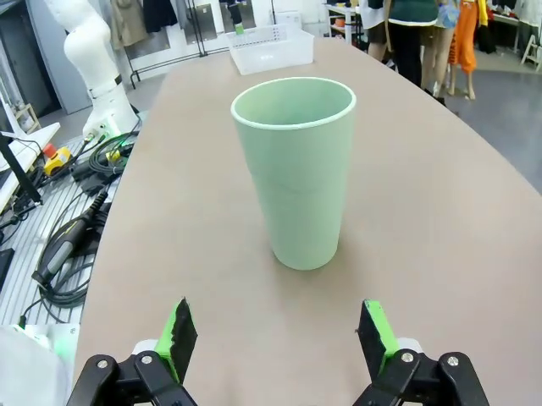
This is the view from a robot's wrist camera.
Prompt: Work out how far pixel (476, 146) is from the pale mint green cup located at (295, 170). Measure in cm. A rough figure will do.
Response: 38 cm

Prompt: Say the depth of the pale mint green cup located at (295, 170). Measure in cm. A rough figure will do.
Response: 20 cm

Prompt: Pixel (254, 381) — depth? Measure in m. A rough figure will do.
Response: 0.22 m

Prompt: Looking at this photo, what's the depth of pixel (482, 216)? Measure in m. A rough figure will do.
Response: 0.31 m

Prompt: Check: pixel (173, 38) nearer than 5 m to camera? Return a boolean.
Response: true

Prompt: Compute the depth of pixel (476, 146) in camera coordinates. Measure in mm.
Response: 402 mm

